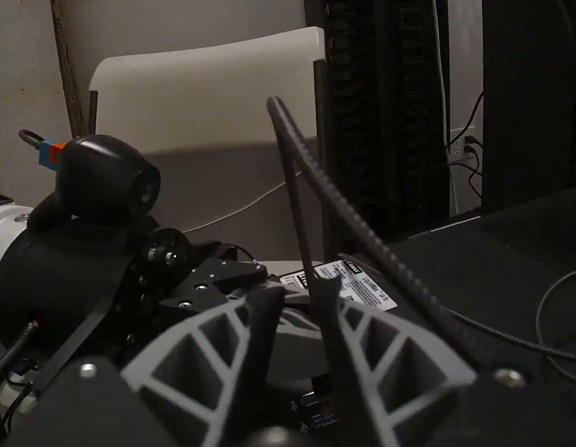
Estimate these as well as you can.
How far away does the spot at pixel column 283, row 29 sit from the point where this was shot? Use a full sentence. Along the camera's viewing axis, the spot at pixel column 283, row 29 is 39.0 in out.
Let me know the depth of the spot at pixel column 451, row 194. Use a full sentence. The z-distance from the camera to the spot at pixel column 451, row 194 is 49.7 in.
The spot at pixel column 465, row 188 and the spot at pixel column 447, row 385: which is further from the camera? Use a full sentence. Of the spot at pixel column 465, row 188 and the spot at pixel column 447, row 385, the one with the larger depth is the spot at pixel column 465, row 188.
Determine whether the spot at pixel column 454, row 108 is positioned at a distance of less than 77 in from the camera. yes
Which one is less deep in the scene, the spot at pixel column 29, row 47 or the spot at pixel column 478, row 87? Use a full sentence. Out of the spot at pixel column 29, row 47 and the spot at pixel column 478, row 87, closest to the camera is the spot at pixel column 29, row 47.
Tell me the distance between the spot at pixel column 454, row 108 and the spot at pixel column 29, row 47. Use a full sentence. The segment joining the spot at pixel column 454, row 108 and the spot at pixel column 29, row 47 has a length of 44.6 in.
Distance from the spot at pixel column 451, row 194 to the spot at pixel column 478, row 87? Use a full sentence. The spot at pixel column 478, row 87 and the spot at pixel column 451, row 194 are 13.7 in apart.
